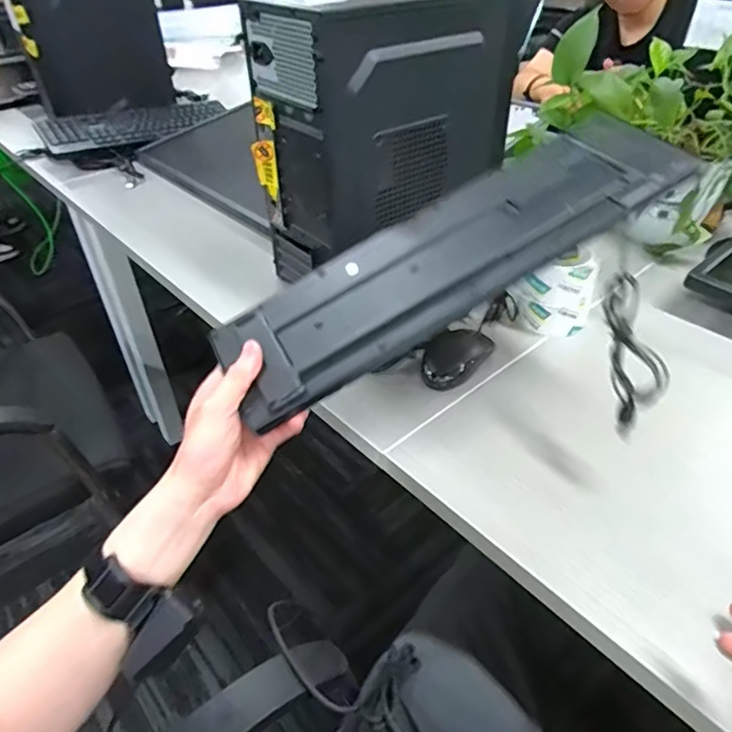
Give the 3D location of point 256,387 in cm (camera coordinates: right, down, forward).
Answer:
(-8.7, 1.7, 43.8)

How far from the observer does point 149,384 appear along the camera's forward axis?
1.451 metres

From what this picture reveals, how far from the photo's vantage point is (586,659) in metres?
1.040

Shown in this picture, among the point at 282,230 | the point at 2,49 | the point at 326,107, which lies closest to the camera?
the point at 326,107

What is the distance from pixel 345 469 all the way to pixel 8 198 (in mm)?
1923

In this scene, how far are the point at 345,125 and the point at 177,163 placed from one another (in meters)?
0.803

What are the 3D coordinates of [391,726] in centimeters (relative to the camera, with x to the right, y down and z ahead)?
(2.1, 28.7, 43.8)

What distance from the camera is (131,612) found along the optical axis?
415 mm

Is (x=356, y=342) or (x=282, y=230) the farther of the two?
(x=282, y=230)

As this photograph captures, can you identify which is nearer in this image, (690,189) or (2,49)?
(690,189)

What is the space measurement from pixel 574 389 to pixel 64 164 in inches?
43.95

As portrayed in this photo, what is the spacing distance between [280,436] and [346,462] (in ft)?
3.246

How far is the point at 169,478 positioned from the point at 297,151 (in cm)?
41.9

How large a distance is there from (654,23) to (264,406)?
64.73 inches

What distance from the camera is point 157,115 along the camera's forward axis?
1.262 meters

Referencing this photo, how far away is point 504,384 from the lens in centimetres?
65.9

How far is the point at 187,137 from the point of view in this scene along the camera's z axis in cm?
126.2

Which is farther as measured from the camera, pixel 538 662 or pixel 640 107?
pixel 538 662

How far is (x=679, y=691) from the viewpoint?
374 mm

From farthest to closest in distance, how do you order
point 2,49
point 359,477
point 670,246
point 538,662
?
point 2,49 > point 359,477 > point 538,662 > point 670,246

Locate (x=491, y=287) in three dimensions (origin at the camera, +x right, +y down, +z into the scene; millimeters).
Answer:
(101, -63, 444)

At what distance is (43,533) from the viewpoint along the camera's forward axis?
1.344 metres

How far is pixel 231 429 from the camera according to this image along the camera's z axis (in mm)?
424
